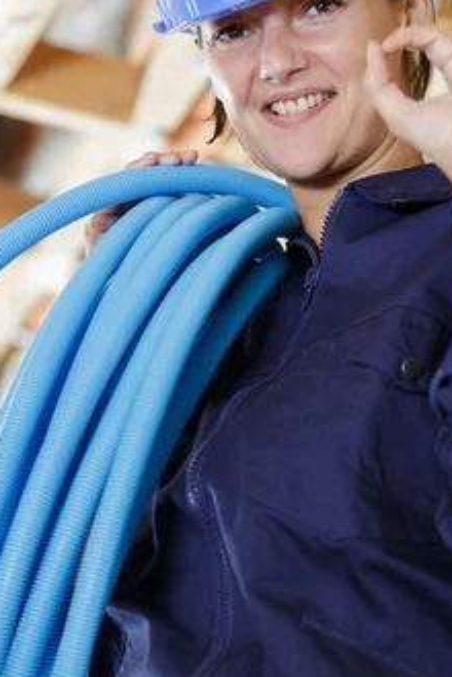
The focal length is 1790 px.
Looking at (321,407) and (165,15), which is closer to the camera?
(321,407)

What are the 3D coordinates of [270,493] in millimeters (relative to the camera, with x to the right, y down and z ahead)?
(33, 116, 1332)

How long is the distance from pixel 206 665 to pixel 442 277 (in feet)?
1.13

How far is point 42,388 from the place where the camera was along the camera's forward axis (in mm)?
1545

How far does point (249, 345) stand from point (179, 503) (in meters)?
0.20

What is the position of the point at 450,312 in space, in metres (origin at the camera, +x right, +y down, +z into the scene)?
(0.17, -0.02, 1.36)

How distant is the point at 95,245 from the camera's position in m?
1.71

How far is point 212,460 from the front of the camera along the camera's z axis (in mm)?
1397

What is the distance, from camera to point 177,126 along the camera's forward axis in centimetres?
326

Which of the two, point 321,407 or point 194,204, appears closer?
point 321,407

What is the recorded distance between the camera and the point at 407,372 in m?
1.32

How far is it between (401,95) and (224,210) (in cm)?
40

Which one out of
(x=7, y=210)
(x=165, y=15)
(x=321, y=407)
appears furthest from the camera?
(x=7, y=210)

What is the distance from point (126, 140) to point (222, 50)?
1.70 meters

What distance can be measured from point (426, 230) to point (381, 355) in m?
0.13

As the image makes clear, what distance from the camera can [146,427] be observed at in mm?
1478

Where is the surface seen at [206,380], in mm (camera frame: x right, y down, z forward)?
(-17, 37, 1560)

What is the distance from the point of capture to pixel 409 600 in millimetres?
1283

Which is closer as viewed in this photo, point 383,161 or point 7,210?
point 383,161

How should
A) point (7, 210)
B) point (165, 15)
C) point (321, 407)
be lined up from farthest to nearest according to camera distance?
point (7, 210) > point (165, 15) > point (321, 407)

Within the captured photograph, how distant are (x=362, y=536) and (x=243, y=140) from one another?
458 mm

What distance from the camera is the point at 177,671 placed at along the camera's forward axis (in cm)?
134

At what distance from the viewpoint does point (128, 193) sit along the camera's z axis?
1.69m
